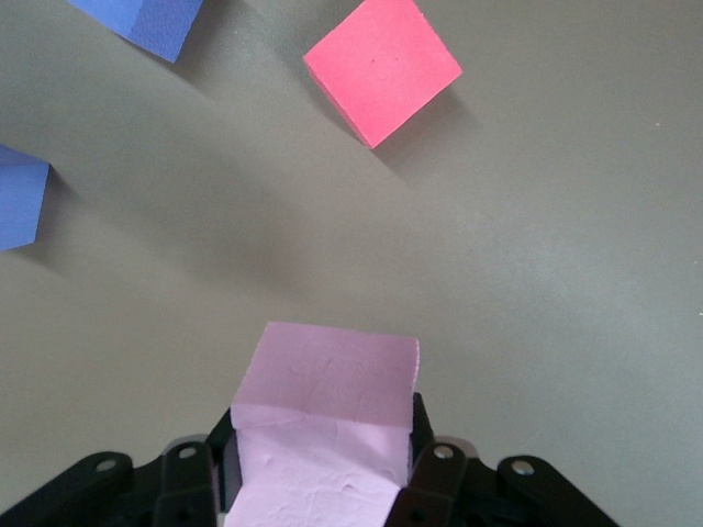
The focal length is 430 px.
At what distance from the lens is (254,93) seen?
0.914ft

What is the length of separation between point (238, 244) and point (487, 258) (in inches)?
7.10

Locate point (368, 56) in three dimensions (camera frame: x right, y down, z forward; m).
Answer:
(0.007, -0.108, 0.216)

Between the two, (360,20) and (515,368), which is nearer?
(360,20)

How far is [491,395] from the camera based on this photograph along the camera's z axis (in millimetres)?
343

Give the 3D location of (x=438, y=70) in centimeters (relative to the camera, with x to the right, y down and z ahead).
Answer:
(4.3, -10.2, 21.9)

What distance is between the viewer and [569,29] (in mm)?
269

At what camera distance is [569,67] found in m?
0.275

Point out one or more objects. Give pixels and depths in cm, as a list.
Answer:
- pink cube [324, 423]: 12.7 cm

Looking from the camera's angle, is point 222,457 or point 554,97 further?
point 554,97

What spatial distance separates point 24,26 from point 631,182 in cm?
41.3

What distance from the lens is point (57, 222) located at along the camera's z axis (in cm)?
30.1

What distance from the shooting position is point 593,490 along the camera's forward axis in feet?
1.210

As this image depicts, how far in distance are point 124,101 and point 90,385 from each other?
8.69 inches

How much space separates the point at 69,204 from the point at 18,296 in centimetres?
8.6

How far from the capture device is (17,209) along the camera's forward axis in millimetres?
275

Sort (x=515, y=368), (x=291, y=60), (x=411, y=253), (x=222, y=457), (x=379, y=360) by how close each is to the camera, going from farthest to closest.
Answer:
(x=515, y=368)
(x=411, y=253)
(x=291, y=60)
(x=379, y=360)
(x=222, y=457)

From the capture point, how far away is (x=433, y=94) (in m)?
0.223
